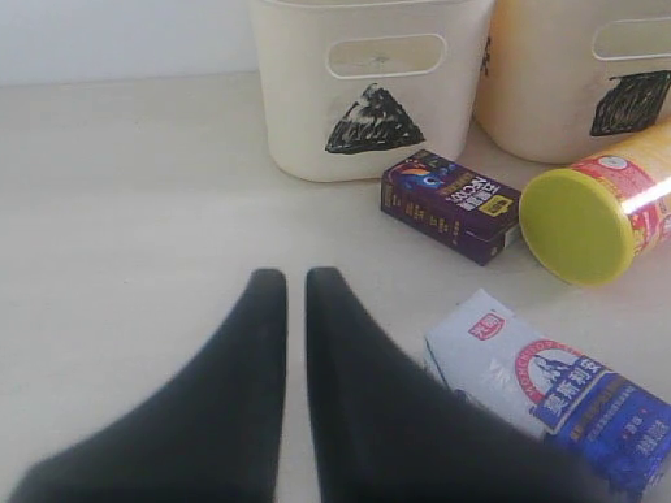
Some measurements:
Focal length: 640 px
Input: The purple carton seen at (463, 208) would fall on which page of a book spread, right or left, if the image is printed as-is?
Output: Right.
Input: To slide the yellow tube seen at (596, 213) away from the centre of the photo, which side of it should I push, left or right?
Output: Left.
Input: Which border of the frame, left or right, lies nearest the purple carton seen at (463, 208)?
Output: Right.
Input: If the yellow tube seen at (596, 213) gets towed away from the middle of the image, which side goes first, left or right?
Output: Right.
